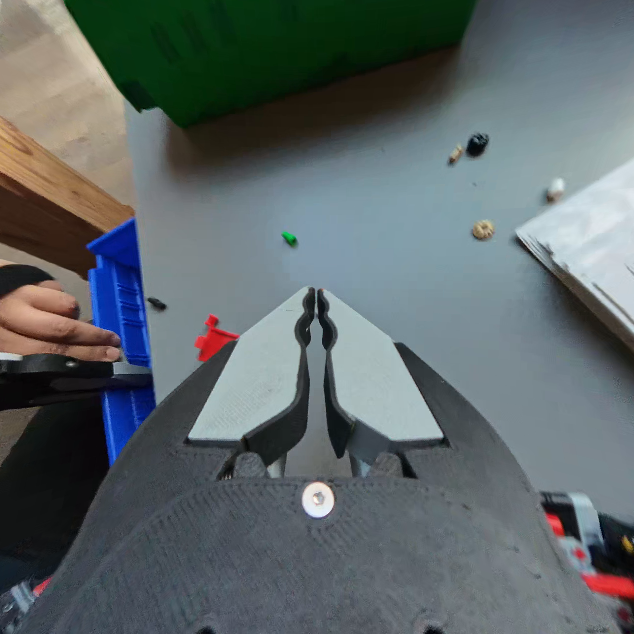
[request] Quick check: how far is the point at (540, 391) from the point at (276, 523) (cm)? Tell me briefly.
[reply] Looks like 16.3 cm.
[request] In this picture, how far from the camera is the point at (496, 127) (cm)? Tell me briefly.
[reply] Somewhere near 19.3 cm.
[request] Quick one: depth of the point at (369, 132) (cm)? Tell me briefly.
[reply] Estimated at 21.6 cm.
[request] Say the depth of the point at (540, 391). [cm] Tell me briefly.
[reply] The camera is 14.6 cm from the point at (540, 391).
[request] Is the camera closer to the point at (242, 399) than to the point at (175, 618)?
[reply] no
